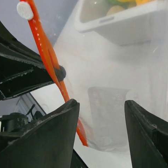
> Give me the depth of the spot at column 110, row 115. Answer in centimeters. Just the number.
40.0
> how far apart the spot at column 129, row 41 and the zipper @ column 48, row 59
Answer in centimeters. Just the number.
29.2
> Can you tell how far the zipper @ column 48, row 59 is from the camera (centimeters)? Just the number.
17.6
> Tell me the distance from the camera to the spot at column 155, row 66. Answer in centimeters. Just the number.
34.9
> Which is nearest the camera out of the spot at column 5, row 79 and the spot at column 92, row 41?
spot at column 5, row 79
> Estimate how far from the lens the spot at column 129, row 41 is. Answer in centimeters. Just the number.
40.0
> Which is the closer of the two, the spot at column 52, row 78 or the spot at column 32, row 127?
spot at column 32, row 127
